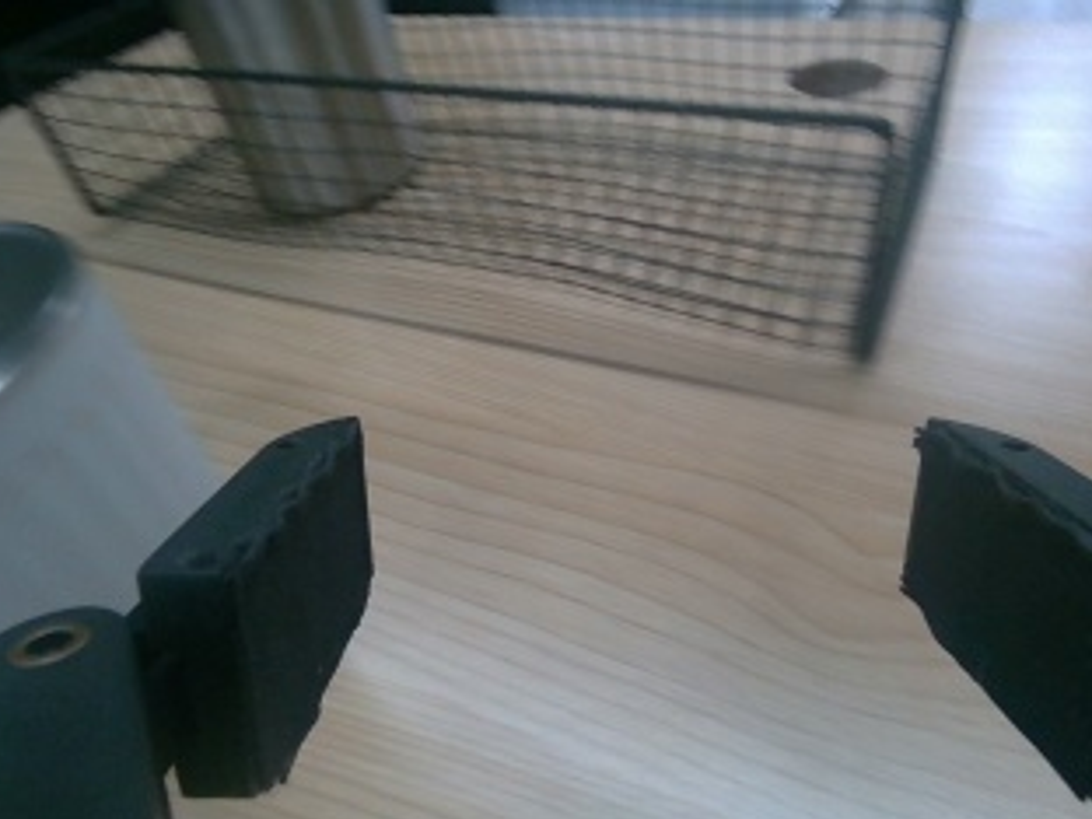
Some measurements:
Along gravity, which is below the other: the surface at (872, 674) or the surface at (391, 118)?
the surface at (872, 674)
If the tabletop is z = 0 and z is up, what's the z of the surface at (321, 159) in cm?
2.7 cm
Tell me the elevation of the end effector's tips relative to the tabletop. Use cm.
8.4 cm
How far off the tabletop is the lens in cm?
16.8 cm
